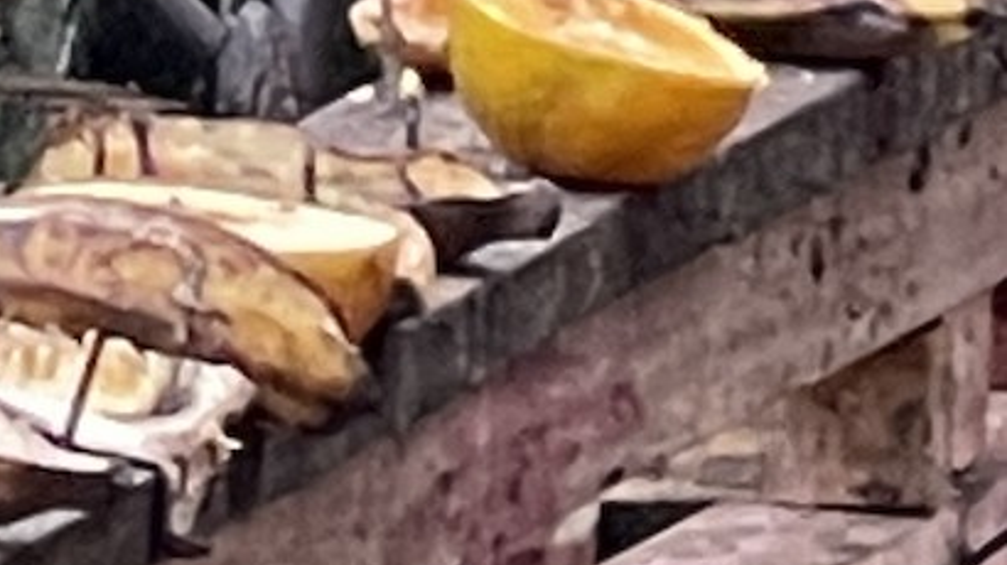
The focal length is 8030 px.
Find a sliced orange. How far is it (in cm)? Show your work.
Pixel: (593, 74)
Endpoints: (448, 33), (738, 116)
Apparent span = sqrt((738 - 448)^2 + (116 - 33)^2) = 302 px
True span: about 8.2 cm
Distance = focal length * true span / apparent span = 8030 * 8.2 / 302 = 218.0 cm
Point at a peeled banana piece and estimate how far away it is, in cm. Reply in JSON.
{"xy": [155, 291], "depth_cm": 203.7}
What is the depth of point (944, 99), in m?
2.405
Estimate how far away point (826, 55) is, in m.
2.342
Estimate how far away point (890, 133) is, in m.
2.371
